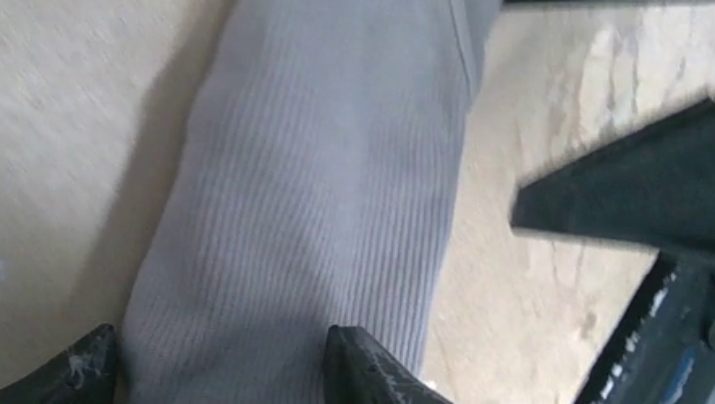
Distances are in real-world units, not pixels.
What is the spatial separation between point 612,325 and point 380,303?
0.655ft

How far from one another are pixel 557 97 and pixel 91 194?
177mm

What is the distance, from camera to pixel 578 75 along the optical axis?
265 mm

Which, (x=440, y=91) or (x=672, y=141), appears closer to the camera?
(x=672, y=141)

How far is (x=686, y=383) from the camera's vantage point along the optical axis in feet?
1.291

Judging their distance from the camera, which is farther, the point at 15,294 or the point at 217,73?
the point at 217,73

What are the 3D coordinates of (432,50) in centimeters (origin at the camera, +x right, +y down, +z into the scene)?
(1.9, -3.9, 18.7)

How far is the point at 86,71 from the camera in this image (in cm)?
13.0

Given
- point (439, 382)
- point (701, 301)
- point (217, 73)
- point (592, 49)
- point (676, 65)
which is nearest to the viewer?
point (217, 73)

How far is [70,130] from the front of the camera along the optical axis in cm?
13.0

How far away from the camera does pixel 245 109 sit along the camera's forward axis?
146mm

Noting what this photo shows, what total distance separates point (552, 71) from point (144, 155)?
159mm

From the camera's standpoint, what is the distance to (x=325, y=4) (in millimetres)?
161

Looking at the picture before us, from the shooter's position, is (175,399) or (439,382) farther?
(439,382)

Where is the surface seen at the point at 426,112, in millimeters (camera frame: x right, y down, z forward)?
(17, -23, 185)

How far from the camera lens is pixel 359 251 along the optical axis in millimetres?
166

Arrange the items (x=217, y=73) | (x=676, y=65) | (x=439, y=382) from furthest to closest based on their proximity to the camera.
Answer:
(x=676, y=65), (x=439, y=382), (x=217, y=73)

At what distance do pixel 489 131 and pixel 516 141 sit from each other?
0.017 m

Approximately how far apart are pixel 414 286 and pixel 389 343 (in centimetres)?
1.6

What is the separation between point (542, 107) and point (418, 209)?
9.3 centimetres

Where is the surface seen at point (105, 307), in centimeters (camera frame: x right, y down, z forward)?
(-5.4, 2.3, 14.3)

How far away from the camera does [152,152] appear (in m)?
0.145

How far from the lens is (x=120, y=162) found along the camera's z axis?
5.49 inches
